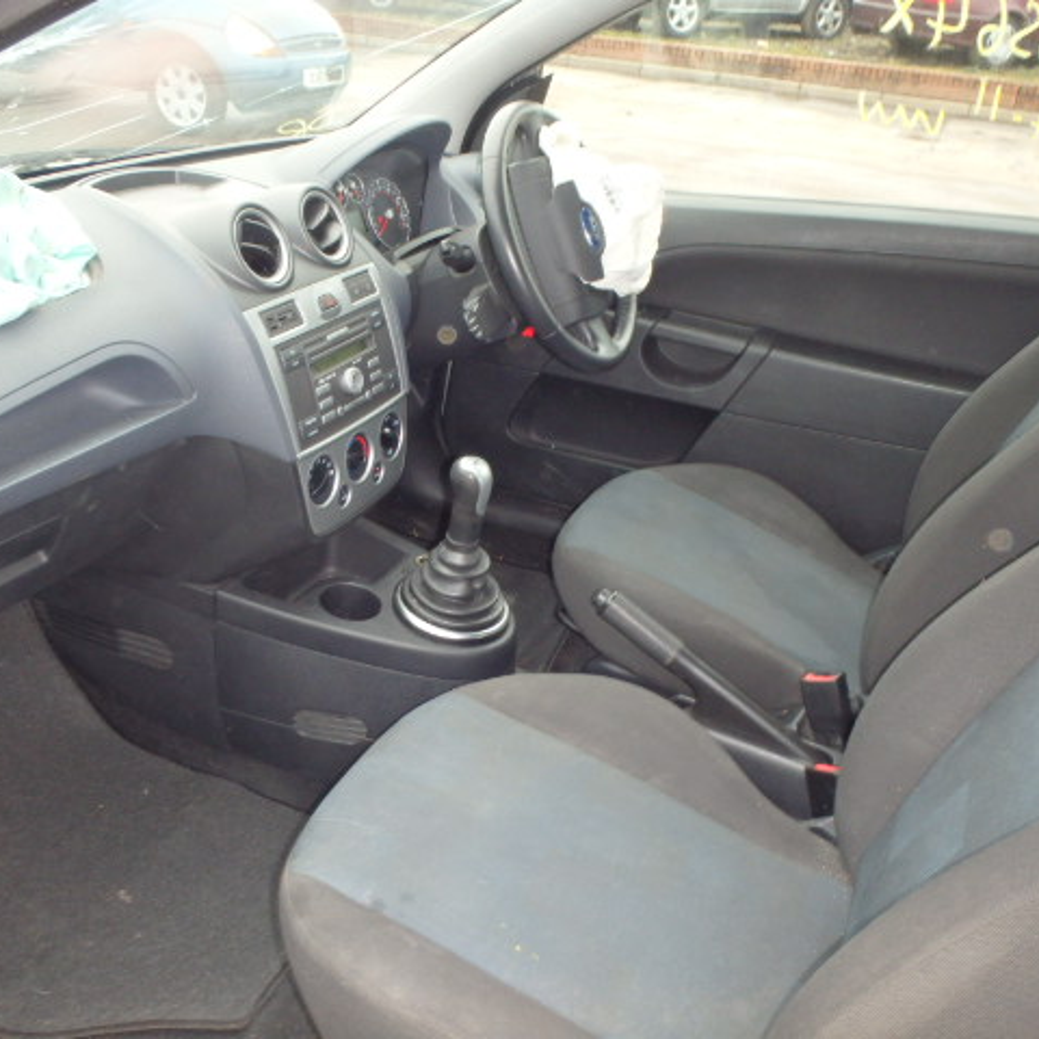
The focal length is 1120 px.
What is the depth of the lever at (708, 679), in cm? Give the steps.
Edge pixels: (593, 595), (811, 763)
True size ≈ 30.3 cm
Size in pixels = √((811 − 593)² + (763 − 595)²) = 275 px
Distance = focal length × true size / size in pixels = 1120 × 30.3 / 275 = 123.4 cm
